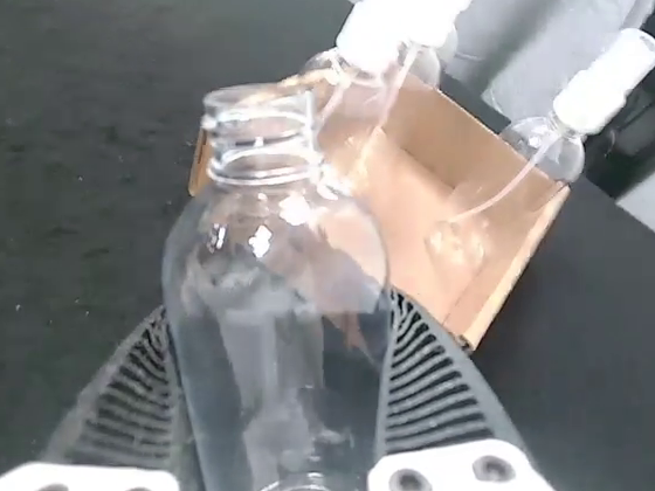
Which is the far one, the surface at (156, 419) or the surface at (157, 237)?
The surface at (157, 237).

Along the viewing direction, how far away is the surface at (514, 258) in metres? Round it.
0.26 m.

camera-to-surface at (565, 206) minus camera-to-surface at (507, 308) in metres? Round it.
0.09 m.

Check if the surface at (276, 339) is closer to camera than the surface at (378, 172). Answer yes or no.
Yes.

